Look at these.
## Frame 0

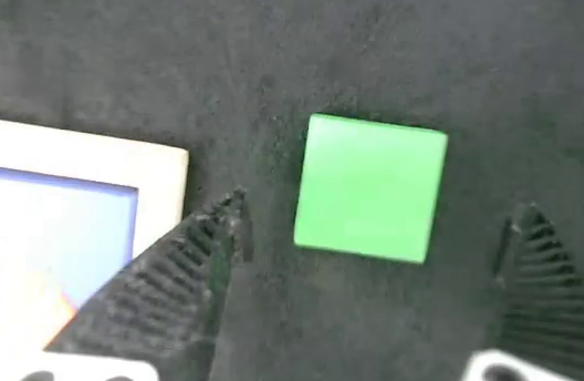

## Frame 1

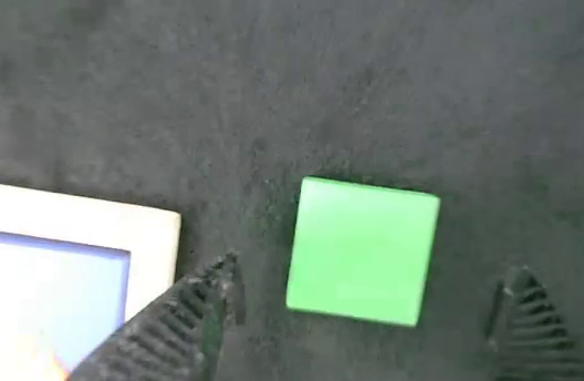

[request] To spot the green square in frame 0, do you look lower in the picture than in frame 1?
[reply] no
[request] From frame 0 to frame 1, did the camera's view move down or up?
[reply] up
